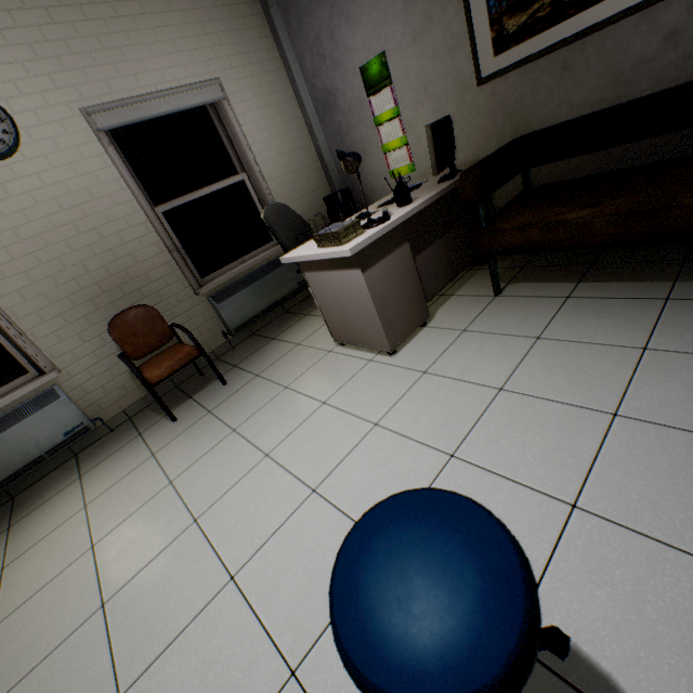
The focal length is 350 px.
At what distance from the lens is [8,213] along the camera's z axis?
2.68 m

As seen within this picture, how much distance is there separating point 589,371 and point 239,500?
195 cm

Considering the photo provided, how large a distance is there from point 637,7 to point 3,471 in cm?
536

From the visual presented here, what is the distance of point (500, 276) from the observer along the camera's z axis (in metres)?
2.98

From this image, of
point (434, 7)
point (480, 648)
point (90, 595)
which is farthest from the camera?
point (434, 7)

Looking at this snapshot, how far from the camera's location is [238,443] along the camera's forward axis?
2.35 meters

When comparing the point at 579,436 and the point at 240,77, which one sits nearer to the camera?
the point at 579,436

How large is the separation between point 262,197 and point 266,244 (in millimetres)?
522

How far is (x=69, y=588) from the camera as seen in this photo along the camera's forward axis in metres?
1.82

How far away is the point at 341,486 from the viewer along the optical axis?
5.63 ft

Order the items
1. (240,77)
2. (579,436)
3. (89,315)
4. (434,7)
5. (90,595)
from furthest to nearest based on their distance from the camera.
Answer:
(240,77)
(89,315)
(434,7)
(90,595)
(579,436)

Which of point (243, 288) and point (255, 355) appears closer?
point (255, 355)

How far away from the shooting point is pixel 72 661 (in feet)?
4.83

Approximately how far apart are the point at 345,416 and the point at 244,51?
400 cm

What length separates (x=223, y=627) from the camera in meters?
1.35

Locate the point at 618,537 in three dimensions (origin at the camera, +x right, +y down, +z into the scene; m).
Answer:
(0.88, 0.62, 1.12)

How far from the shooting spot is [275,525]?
1666mm

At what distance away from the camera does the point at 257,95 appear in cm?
380

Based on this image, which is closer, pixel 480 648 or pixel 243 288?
pixel 480 648

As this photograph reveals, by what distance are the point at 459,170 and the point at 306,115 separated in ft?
7.57

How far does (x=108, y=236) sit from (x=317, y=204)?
2388 mm

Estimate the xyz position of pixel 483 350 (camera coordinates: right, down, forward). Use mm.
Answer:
(872, 24, 2207)

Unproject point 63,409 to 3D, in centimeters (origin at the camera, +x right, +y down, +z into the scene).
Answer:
(-241, 54, 295)
